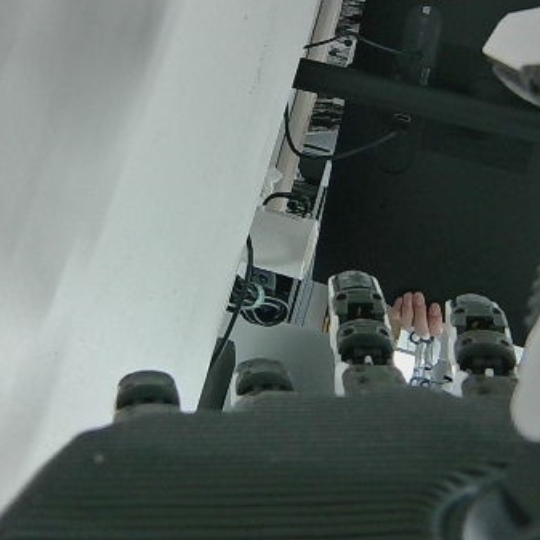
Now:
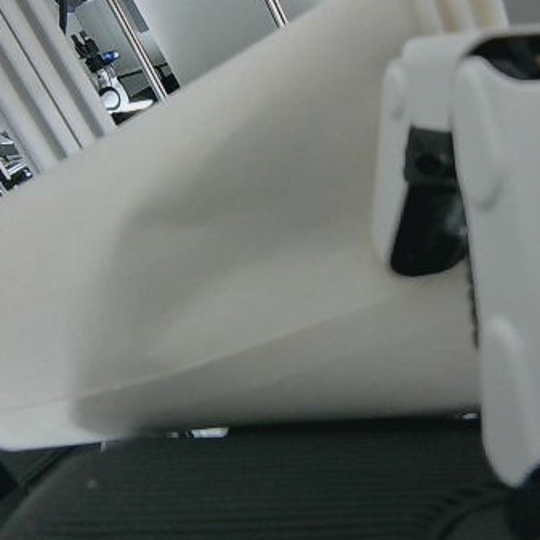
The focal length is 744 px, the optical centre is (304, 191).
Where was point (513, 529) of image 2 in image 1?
on the gripper
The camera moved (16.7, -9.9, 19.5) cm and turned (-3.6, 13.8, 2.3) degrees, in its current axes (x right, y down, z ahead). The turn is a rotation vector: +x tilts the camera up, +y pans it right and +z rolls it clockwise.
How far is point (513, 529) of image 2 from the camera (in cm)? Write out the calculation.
Same point in image 1: it moves with the camera, so can't triangulate
Depth by eye ≈ 12.0 cm
